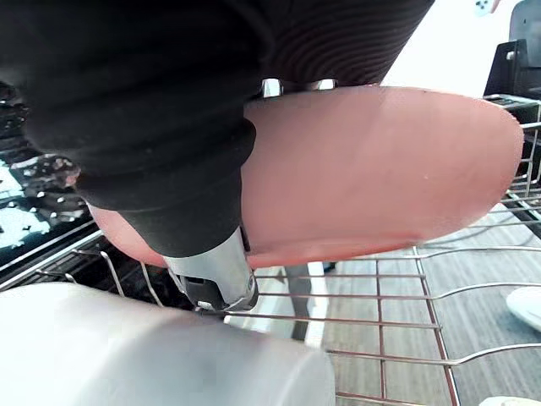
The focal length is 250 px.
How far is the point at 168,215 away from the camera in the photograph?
7.0 centimetres

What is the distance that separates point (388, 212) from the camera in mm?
101

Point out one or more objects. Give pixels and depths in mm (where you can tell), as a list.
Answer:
- pink cup (379, 169): 88 mm
- rack (406, 312)
- pale grey cup (143, 347): 94 mm

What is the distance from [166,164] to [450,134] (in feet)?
0.31

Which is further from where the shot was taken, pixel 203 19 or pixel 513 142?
pixel 513 142

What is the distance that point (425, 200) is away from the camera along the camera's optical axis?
0.10 m

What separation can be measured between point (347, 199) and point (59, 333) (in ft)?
0.41

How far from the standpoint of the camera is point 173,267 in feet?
0.31

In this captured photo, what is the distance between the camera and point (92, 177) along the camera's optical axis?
0.214 ft

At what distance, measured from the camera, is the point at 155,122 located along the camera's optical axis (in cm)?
4.9

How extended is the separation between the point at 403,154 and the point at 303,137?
0.04 m

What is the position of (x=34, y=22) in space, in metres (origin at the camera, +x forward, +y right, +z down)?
(0.040, -0.037, -0.030)

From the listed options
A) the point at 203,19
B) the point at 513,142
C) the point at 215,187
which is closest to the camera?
the point at 203,19

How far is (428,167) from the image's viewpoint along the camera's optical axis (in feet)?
0.30

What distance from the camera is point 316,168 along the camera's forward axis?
85 mm

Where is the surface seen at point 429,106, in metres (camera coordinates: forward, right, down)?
(0.084, 0.054, -0.035)

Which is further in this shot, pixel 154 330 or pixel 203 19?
pixel 154 330

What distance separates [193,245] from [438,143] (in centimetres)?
9.1
